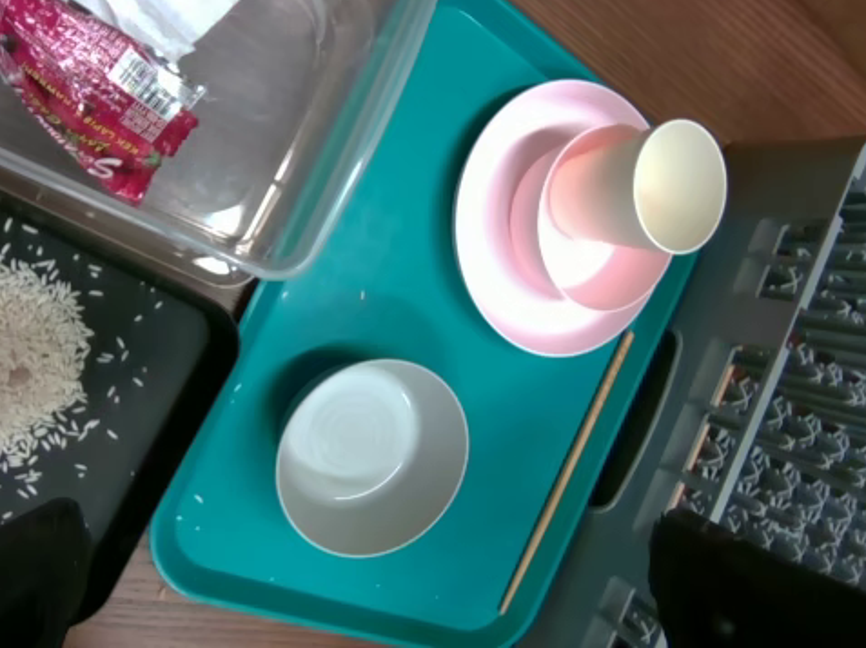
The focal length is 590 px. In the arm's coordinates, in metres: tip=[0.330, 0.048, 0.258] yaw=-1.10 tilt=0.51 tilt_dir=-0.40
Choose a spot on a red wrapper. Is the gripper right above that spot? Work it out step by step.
Red wrapper: pixel (80, 86)
Where the gripper would land: (189, 323)
Gap right in the image ≈ -0.048 m
Gap up in the image ≈ 0.113 m
Image right, in the arm's axes = (cos(yaw), sin(yaw)) = (cos(-1.10), sin(-1.10)) = (0.454, -0.891)
Image up, in the arm's axes = (-sin(yaw), cos(yaw)) = (0.891, 0.454)
Move = gap right · image right + gap up · image up = -0.048 · (0.454, -0.891) + 0.113 · (0.891, 0.454) = (0.079, 0.094) m
Target = tip + move = (0.330, 0.048) + (0.079, 0.094) = (0.409, 0.142) m
Length of the move = √(0.079² + 0.094²) = 0.123 m
Lined up (within 0.02 m)? 0.123 ≥ 0.02, so no
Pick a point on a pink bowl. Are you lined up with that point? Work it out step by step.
Pink bowl: pixel (587, 276)
Where the gripper would land: (189, 323)
Gap right in the image ≈ 0.263 m
Gap up in the image ≈ 0.025 m
Image right, in the arm's axes = (cos(yaw), sin(yaw)) = (cos(-1.10), sin(-1.10)) = (0.454, -0.891)
Image up, in the arm's axes = (-sin(yaw), cos(yaw)) = (0.891, 0.454)
Move = gap right · image right + gap up · image up = 0.263 · (0.454, -0.891) + 0.025 · (0.891, 0.454) = (0.142, -0.223) m
Target = tip + move = (0.330, 0.048) + (0.142, -0.223) = (0.472, -0.175) m
Length of the move = √(0.142² + (-0.223)²) = 0.264 m
Lined up (within 0.02 m)? 0.264 ≥ 0.02, so no
